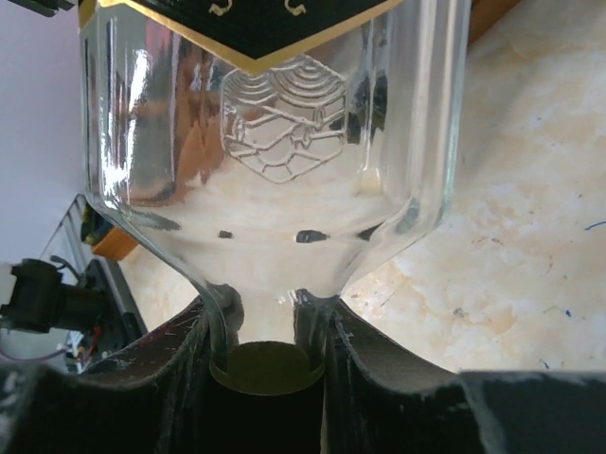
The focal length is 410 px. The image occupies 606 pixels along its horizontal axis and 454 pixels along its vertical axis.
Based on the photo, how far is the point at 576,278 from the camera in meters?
0.26

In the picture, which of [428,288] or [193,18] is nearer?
[193,18]

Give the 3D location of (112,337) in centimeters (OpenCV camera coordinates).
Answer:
(-26.0, 15.0, 54.1)

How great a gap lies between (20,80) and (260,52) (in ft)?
2.50

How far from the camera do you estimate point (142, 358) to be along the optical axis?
0.07 meters

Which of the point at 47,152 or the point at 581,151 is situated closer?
the point at 581,151

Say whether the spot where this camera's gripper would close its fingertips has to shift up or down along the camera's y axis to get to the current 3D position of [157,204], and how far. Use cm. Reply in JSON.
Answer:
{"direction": "up", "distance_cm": 2.6}

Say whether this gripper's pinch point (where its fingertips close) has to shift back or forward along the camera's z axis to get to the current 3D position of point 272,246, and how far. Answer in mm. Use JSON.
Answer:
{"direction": "back", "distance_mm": 69}

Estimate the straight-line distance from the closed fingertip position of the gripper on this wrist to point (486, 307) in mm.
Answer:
194

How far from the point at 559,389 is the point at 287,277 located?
0.06 m

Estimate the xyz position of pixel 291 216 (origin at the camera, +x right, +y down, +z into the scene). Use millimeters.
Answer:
(-2, -2, 77)

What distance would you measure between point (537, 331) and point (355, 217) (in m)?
0.23

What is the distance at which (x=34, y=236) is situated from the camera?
0.79 meters

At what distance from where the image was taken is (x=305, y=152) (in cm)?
7.6

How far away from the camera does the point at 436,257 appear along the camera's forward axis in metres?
0.32

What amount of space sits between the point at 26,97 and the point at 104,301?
1.247 feet

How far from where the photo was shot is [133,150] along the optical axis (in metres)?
0.08

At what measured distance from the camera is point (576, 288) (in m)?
0.26

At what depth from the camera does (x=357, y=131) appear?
0.08 meters

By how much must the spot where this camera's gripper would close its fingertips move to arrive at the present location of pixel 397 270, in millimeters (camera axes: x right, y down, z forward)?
(87, 13, 183)

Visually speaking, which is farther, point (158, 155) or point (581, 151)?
point (581, 151)

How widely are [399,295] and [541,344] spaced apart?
0.10 meters

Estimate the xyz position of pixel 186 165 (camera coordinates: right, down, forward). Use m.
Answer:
(-0.022, -0.011, 0.075)

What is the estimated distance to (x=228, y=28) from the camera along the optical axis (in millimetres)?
70

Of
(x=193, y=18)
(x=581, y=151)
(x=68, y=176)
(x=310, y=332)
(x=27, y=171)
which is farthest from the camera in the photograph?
(x=68, y=176)

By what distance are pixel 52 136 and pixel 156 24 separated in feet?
2.57

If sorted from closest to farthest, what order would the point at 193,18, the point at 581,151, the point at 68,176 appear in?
1. the point at 193,18
2. the point at 581,151
3. the point at 68,176
